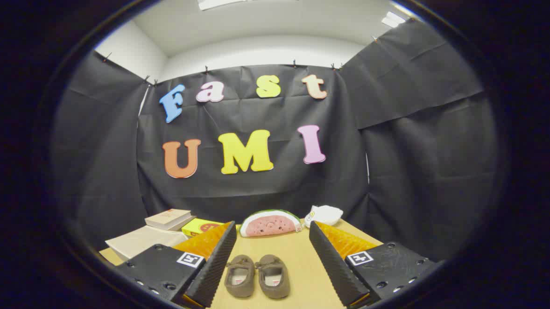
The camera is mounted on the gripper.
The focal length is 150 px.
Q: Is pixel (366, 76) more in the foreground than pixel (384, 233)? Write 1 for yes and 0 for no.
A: 0
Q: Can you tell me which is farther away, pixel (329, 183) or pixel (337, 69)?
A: Pixel (337, 69)
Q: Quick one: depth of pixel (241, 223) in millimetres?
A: 912 millimeters
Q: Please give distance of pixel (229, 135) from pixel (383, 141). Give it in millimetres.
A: 1092 millimeters
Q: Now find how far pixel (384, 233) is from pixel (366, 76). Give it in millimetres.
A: 1384 millimeters
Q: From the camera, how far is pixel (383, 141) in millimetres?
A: 831 millimeters
